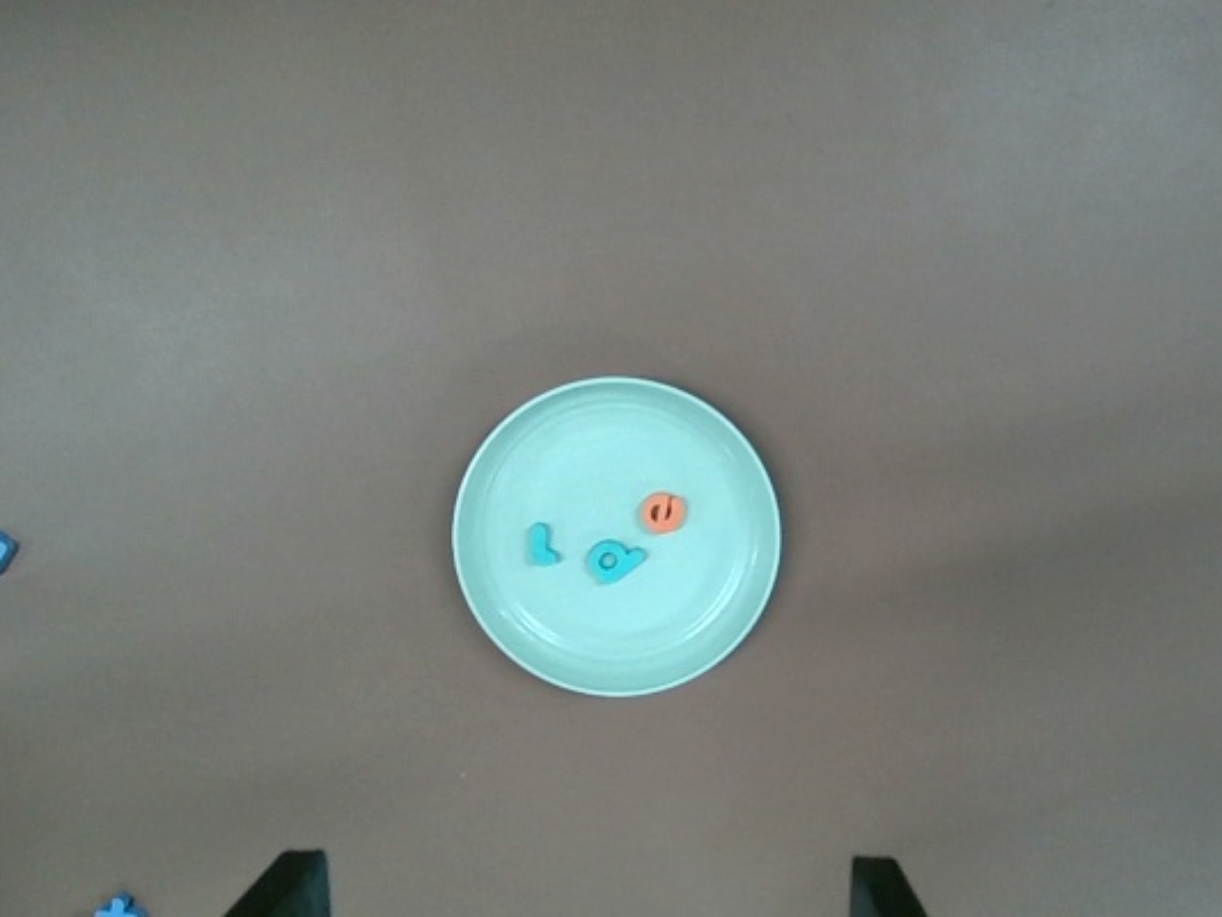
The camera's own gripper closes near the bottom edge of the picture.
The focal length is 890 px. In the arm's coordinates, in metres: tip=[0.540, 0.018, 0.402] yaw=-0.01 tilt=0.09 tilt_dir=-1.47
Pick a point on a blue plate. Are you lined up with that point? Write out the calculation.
Blue plate: at (617, 510)
Spot straight below the gripper: (626, 515)
Offset right in the image ≈ -0.005 m
Offset up in the image ≈ 0.003 m
Image right, in the arm's axes = (cos(yaw), sin(yaw)) = (cos(-0.01), sin(-0.01)) = (1.000, -0.010)
Image up, in the arm's axes = (-sin(yaw), cos(yaw)) = (0.010, 1.000)
Move = offset right × image right + offset up × image up = -0.005 × (1.000, -0.010) + 0.003 × (0.010, 1.000) = (-0.005, 0.003) m
Goal = tip + move = (0.540, 0.018) + (-0.005, 0.003) = (0.535, 0.021) m
Distance to move = √((-0.005)² + 0.003²) = 0.006 m
Lined up (within 0.02 m)? 0.006 < 0.02, so yes
